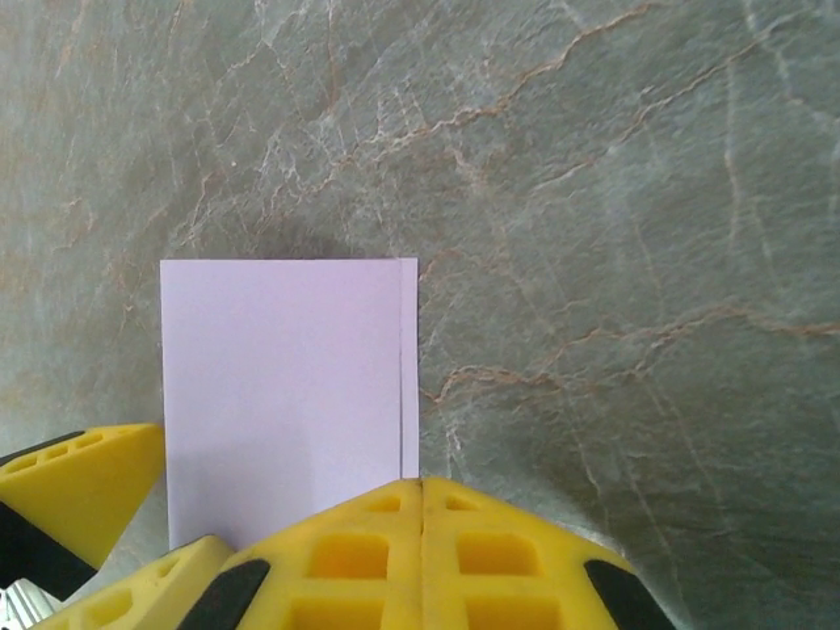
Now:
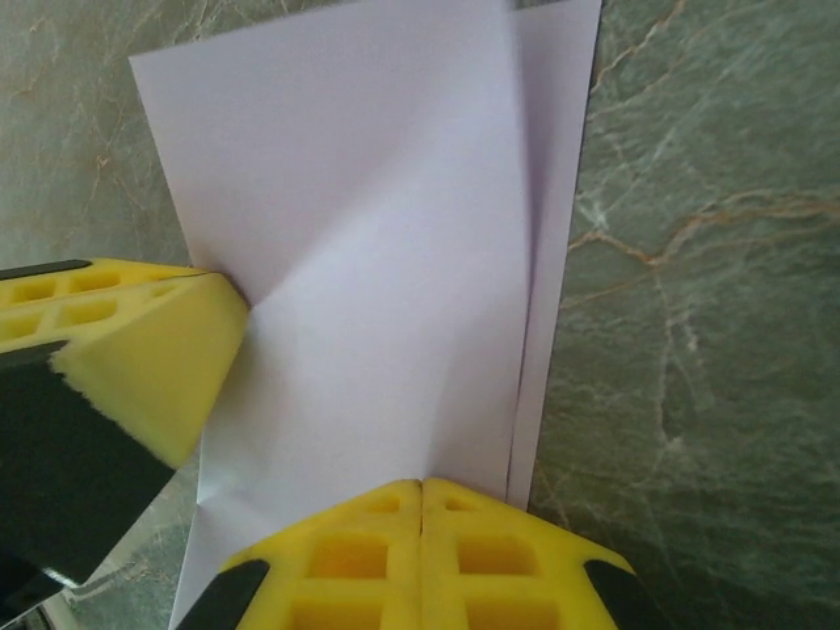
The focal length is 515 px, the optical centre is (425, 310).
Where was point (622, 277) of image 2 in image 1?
[427, 410]
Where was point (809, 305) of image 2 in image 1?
[500, 427]
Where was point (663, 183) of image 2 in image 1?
[437, 359]
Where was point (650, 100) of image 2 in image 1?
[426, 315]
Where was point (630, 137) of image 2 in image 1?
[421, 333]
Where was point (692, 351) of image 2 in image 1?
[461, 452]
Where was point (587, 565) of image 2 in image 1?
on the gripper
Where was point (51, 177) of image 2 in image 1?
[87, 314]
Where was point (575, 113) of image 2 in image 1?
[396, 317]
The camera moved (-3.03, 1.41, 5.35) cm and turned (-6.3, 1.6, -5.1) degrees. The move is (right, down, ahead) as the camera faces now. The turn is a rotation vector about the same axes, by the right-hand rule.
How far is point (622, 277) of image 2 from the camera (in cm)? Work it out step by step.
Same point in image 1: (427, 410)
Lens distortion: small
With the camera's turn undone = (427, 410) rotated by (6.3, -1.6, 5.1) degrees = (406, 351)
Parallax in x = 406 - 622 = -216 px
Pixels from centre = 406 - 425 = -19 px
Depth = (focal length * move right - pixels from centre * move ahead) / parallax = (515 * (-3.03) - (-19) * 5.35) / (-216) = (-1560.45 - (-101.65)) / (-216) = -1458.8 / (-216) = 6.8 cm
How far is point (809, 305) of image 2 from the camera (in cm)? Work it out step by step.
Same point in image 1: (500, 427)
Lens distortion: small
With the camera's turn undone = (500, 427) rotated by (6.3, -1.6, 5.1) degrees = (476, 374)
Parallax in x = 476 - 809 = -333 px
Pixels from centre = 476 - 425 = 51 px
Depth = (focal length * move right - pixels from centre * move ahead) / parallax = (515 * (-3.03) - 51 * 5.35) / (-333) = (-1560.45 - 272.85) / (-333) = -1833.3 / (-333) = 5.5 cm
